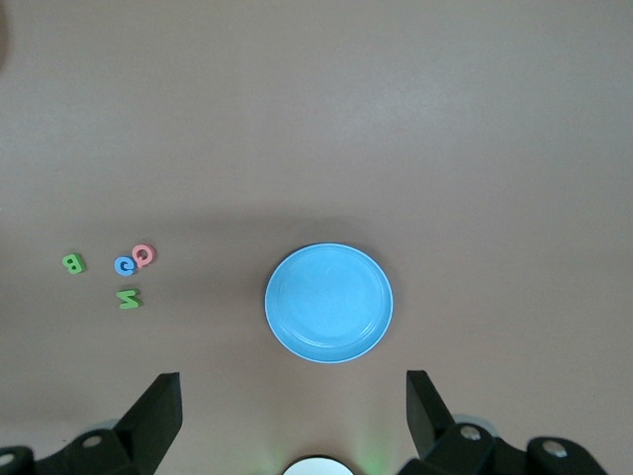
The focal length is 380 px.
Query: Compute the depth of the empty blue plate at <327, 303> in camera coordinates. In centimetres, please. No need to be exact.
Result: 61cm
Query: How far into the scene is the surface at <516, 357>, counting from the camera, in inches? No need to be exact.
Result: 25in
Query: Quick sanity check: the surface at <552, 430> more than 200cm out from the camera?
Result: no
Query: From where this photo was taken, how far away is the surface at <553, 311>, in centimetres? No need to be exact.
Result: 61cm
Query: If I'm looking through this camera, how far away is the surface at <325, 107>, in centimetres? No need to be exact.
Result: 55cm
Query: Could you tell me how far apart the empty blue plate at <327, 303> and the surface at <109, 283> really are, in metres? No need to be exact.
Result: 0.36m
